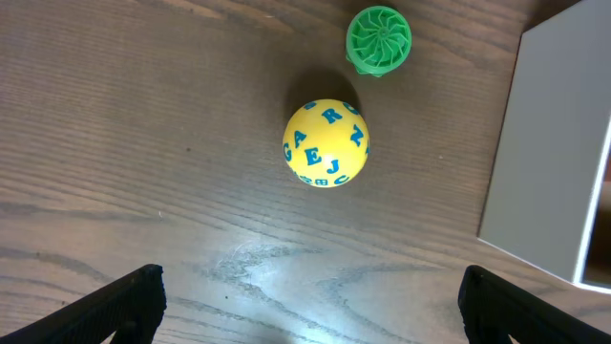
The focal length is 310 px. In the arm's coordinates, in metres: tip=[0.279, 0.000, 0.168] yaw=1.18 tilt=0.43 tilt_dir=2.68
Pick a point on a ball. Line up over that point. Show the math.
Ball: at (326, 142)
Where the gripper would land: (300, 204)
Gap right in the image ≈ 0.016 m
Gap up in the image ≈ 0.050 m
Image right, in the arm's axes = (cos(yaw), sin(yaw)) = (cos(1.18), sin(1.18)) = (0.381, 0.925)
Image up, in the arm's axes = (-sin(yaw), cos(yaw)) = (-0.925, 0.381)
Move = gap right × image right + gap up × image up = 0.016 × (0.381, 0.925) + 0.050 × (-0.925, 0.381) = (-0.040, 0.034) m
Goal = tip + move = (0.279, 0.000) + (-0.040, 0.034) = (0.239, 0.034) m
Length of the move = √((-0.040)² + 0.034²) = 0.052 m
Lined up already (within 0.02 m)? 0.052 ≥ 0.02, so no
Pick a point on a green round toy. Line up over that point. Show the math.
Green round toy: at (378, 37)
Where the gripper would land: (300, 204)
Gap right in the image ≈ 0.060 m
Gap up in the image ≈ 0.135 m
Image right, in the arm's axes = (cos(yaw), sin(yaw)) = (cos(1.18), sin(1.18)) = (0.381, 0.925)
Image up, in the arm's axes = (-sin(yaw), cos(yaw)) = (-0.925, 0.381)
Move = gap right × image right + gap up × image up = 0.060 × (0.381, 0.925) + 0.135 × (-0.925, 0.381) = (-0.102, 0.107) m
Goal = tip + move = (0.279, 0.000) + (-0.102, 0.107) = (0.177, 0.107) m
Length of the move = √((-0.102)² + 0.107²) = 0.148 m
Lined up already (within 0.02 m)? 0.148 ≥ 0.02, so no
